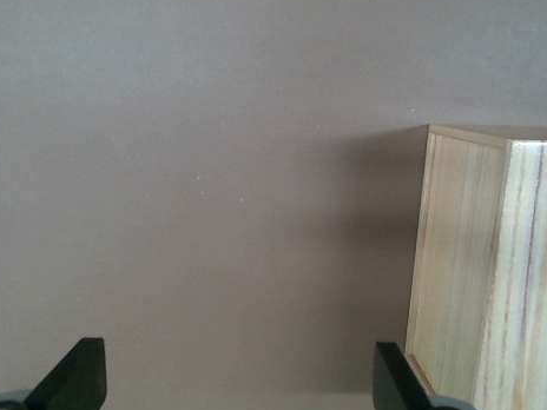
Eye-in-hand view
**What's the length of the vector from the spot at (x=455, y=204) to the spot at (x=27, y=227)? Give it in cm.**
56.4

**Work out how far the spot at (x=461, y=209) is from the camera's viewpoint. Give it in cm.**
51.2

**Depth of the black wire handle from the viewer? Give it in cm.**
not visible

**Can you see a cabinet? Answer yes or no.**
yes

